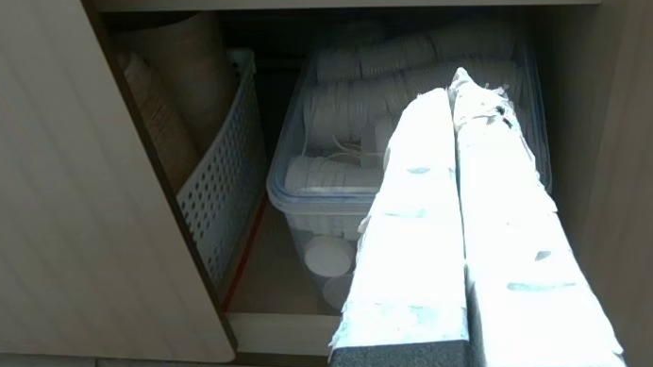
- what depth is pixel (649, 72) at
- 15 inches
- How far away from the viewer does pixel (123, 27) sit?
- 30 inches
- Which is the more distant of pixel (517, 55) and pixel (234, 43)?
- pixel (234, 43)
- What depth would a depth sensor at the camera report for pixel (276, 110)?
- 40 inches
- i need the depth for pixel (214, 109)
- 33 inches
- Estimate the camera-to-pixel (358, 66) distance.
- 32 inches
